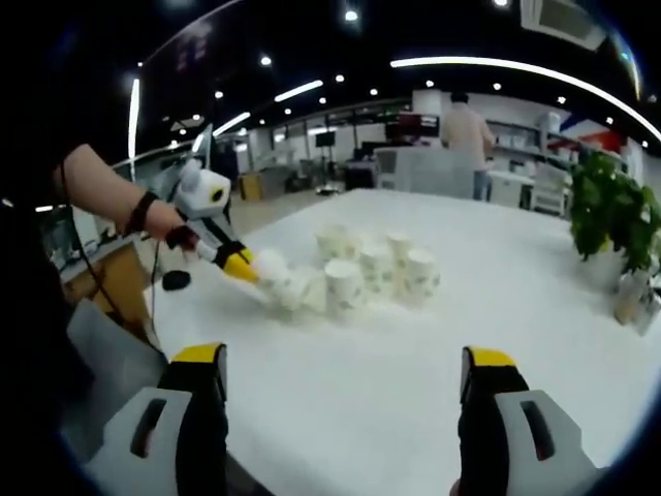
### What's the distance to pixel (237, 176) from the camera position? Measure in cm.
498.4 centimetres

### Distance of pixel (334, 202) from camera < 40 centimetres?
nope

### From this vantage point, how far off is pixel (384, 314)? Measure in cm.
32.6 centimetres

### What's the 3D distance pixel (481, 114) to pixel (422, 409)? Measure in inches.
206.6 inches

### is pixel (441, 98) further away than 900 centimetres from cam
nope

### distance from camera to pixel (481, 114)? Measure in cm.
326.8 centimetres

